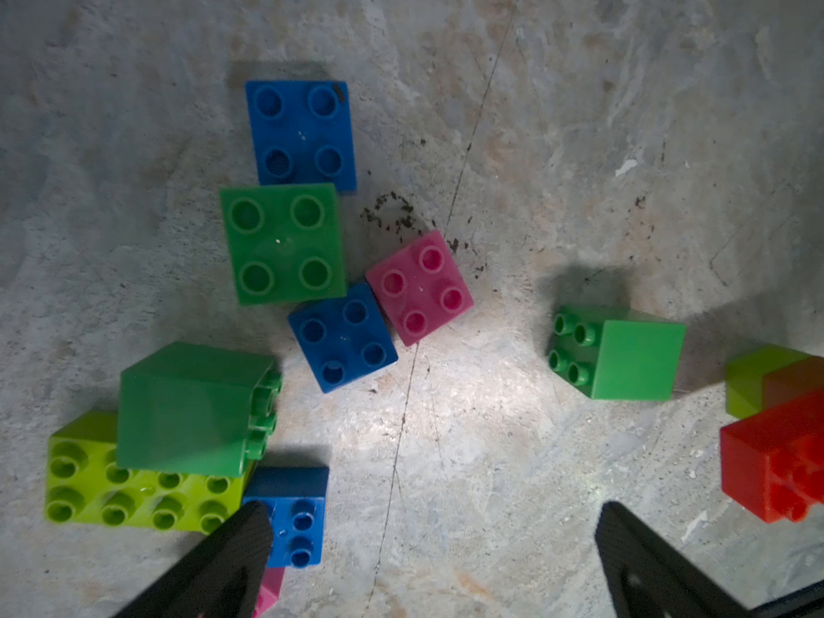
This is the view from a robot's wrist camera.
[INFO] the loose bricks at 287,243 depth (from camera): 4 inches.
